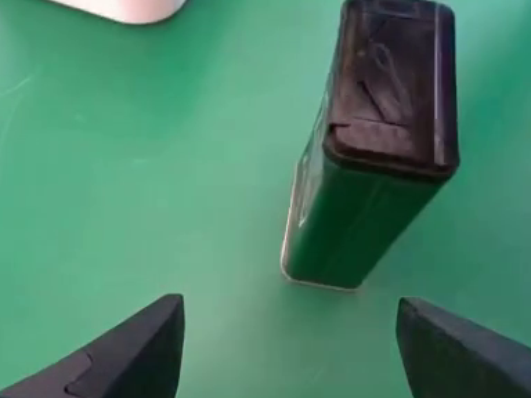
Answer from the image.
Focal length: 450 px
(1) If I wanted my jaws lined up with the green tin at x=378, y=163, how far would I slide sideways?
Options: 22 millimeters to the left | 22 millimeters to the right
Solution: 22 millimeters to the right
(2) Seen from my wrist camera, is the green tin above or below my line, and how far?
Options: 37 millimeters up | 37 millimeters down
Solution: 37 millimeters up
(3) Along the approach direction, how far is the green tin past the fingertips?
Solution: 7 millimeters
